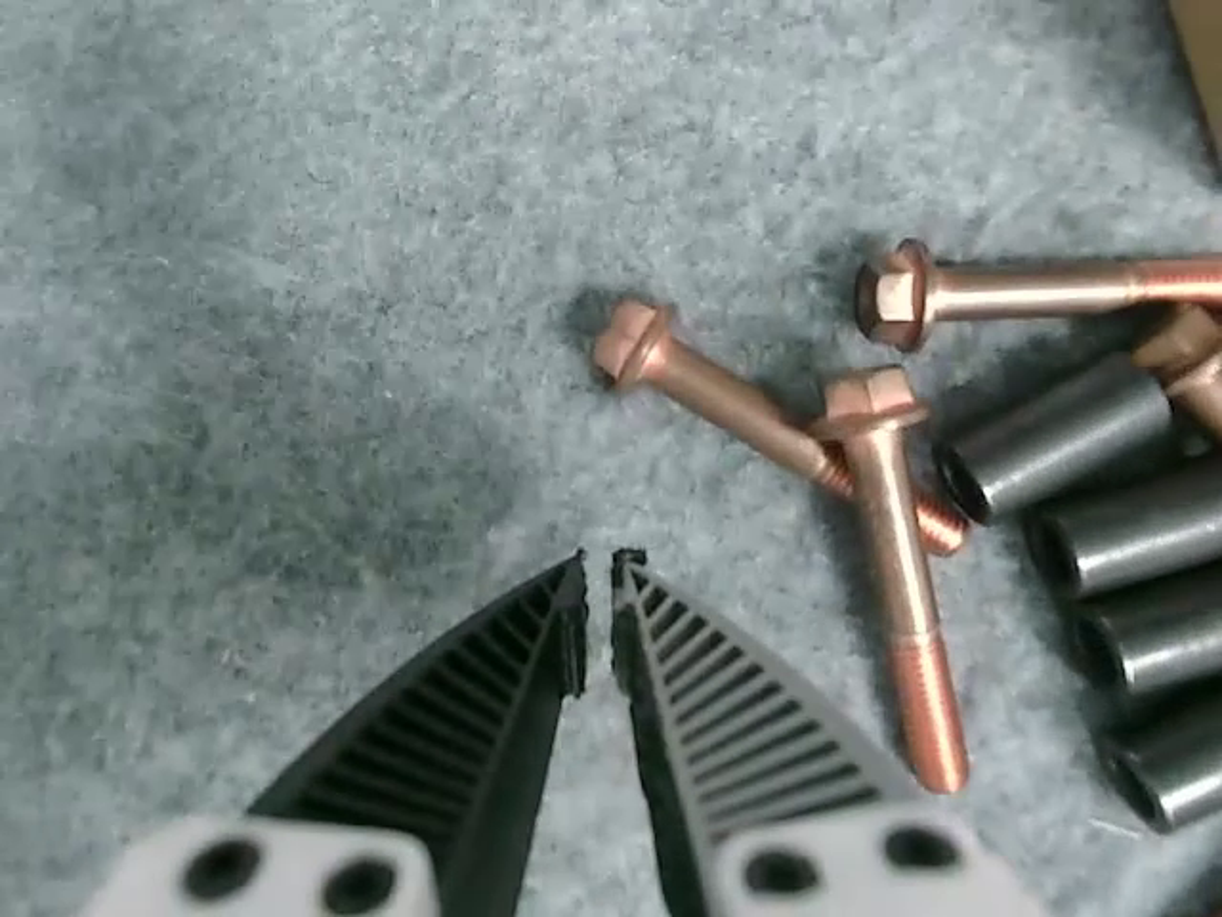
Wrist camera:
width of the dark sleeves:
0.6 inches
